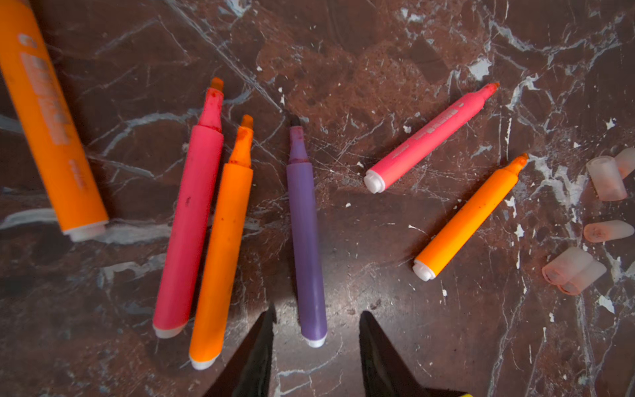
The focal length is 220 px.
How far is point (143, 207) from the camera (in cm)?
11.5
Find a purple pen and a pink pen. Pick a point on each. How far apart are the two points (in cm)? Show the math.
Purple pen: pixel (312, 309), depth: about 12.5 cm
Pink pen: pixel (395, 164), depth: about 13.6 cm
Offset across the image: about 9.3 cm
Depth offset = 13.6 - 12.5 = 1.1 cm
Distance = sqrt(offset across the image^2 + depth offset^2) = sqrt(9.3^2 + 1.1^2) = 9.4 cm
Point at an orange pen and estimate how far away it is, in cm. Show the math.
Pixel: (221, 261)
Edges: (210, 240), (240, 245)
Span in pixels = sqrt((240 - 210)^2 + (245 - 240)^2) = 30 px
Real span: about 1.5 cm
Distance from the camera = focal length * real span / span in pixels = 220 * 1.5 / 30 = 11.0 cm
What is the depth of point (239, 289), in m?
0.127
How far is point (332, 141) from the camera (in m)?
0.140
